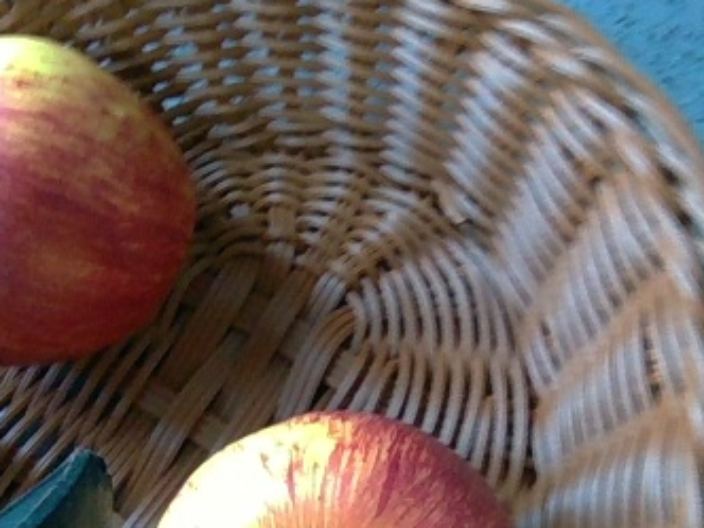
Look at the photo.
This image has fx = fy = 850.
Distance the end effector must still advance to draw even with the apple basket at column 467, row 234?
1) 138 mm
2) 240 mm
1
What's the lateral misalignment of the apple basket relative to the jaws?
19 mm to the right.
